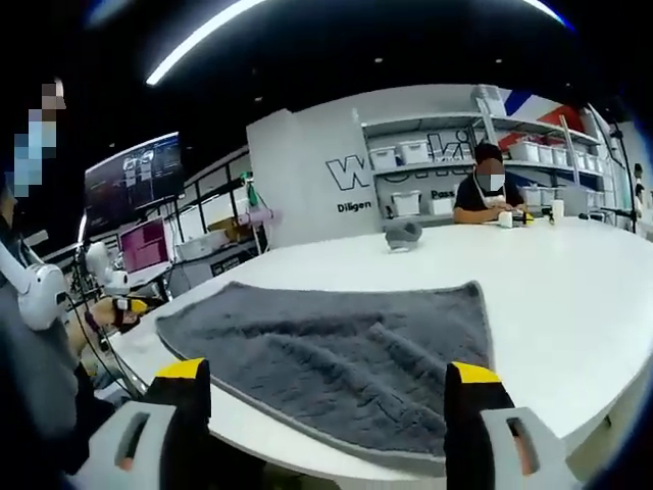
the seated person near <488, 198> depth (from camera)	37 inches.
true distance the spot at <279, 195> to the towel near <338, 353>	115 inches.
the towel near <338, 353> distance from viewpoint	11 inches.
